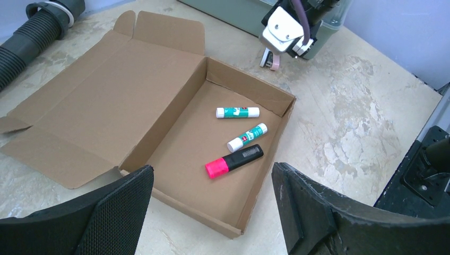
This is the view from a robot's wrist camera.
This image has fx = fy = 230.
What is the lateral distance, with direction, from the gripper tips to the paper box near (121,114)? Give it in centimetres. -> 16.2 centimeters to the left
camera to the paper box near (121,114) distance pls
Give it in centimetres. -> Around 36.1 centimeters
